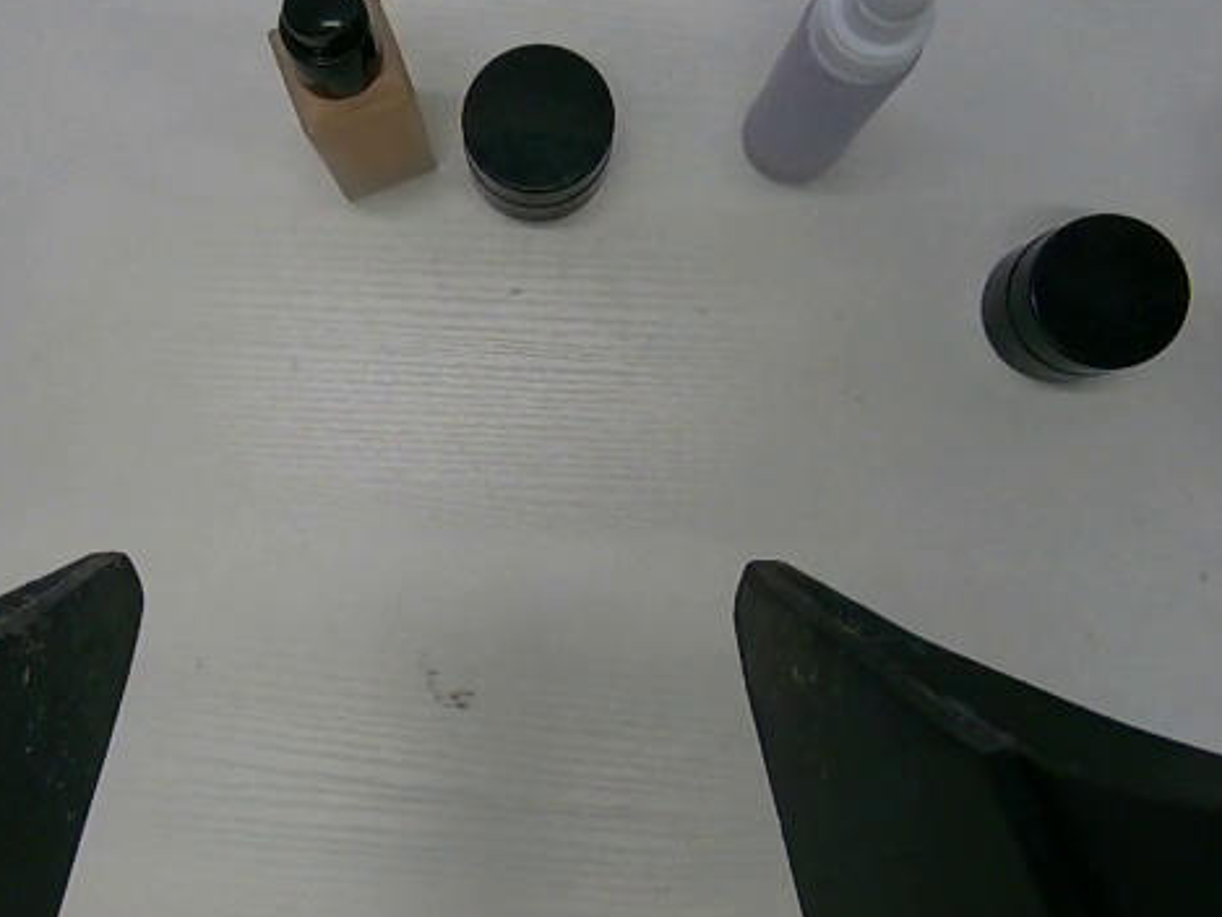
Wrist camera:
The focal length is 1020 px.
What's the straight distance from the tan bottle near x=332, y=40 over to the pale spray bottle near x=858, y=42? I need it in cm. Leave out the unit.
12.3

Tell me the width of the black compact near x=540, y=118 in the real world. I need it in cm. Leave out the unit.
4.3

